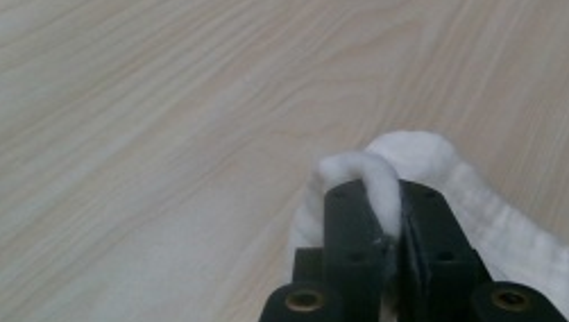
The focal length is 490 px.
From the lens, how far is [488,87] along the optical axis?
0.853 ft

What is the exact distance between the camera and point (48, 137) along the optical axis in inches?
7.32

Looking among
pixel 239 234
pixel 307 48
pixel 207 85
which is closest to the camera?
pixel 239 234

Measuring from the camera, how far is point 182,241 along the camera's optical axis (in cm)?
17.7

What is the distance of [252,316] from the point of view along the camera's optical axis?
6.63 inches

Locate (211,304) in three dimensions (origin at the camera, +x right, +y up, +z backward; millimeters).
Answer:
(-24, -49, -168)

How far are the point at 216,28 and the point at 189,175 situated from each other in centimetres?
7.9

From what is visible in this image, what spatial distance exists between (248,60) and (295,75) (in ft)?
0.074

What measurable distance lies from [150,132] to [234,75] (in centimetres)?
4.7

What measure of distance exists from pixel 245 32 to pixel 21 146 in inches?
4.23

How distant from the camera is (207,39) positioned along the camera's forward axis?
22.8cm

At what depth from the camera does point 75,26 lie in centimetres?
21.5

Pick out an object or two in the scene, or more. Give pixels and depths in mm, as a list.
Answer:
- cloth (488, 225): 197 mm

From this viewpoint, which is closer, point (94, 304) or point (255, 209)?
point (94, 304)

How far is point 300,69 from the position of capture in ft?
0.765

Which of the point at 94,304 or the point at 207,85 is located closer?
the point at 94,304

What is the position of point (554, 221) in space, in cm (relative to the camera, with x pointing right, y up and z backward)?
(13.0, -2.9, -22.3)

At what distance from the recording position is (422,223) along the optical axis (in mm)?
77
